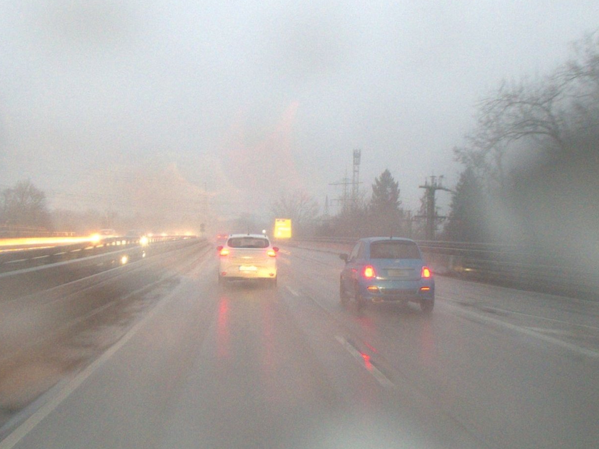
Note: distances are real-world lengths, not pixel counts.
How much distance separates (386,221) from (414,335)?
2.16 meters

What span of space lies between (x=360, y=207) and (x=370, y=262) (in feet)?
3.40

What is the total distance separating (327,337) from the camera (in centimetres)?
1534

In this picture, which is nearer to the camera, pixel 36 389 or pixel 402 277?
pixel 36 389

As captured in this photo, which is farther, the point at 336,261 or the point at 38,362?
the point at 336,261

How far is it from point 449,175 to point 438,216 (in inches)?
31.8

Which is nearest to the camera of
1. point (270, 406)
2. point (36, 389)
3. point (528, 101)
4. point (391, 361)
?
point (270, 406)

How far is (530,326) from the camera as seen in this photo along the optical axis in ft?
46.7

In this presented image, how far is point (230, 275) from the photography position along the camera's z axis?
72.0ft

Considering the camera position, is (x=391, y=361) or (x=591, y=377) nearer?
(x=591, y=377)

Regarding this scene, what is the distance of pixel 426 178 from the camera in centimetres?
1558

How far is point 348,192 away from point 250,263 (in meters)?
6.96

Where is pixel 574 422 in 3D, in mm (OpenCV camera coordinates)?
(2336, 1601, 6854)

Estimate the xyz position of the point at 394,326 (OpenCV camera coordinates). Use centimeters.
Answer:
(182, 188, 1544)

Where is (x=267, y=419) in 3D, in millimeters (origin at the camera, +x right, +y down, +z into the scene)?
(-267, 1580, 6720)

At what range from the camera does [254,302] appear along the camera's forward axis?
71.7 feet

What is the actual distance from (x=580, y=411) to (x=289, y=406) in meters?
2.61

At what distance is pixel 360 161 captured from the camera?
15628mm

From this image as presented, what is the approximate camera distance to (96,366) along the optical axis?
30.0 feet

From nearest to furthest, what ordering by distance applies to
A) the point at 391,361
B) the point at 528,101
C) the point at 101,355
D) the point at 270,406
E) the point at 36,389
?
the point at 270,406, the point at 36,389, the point at 101,355, the point at 391,361, the point at 528,101

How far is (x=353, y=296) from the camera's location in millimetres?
15499

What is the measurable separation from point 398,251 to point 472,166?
210 centimetres

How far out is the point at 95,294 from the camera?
16.4 m
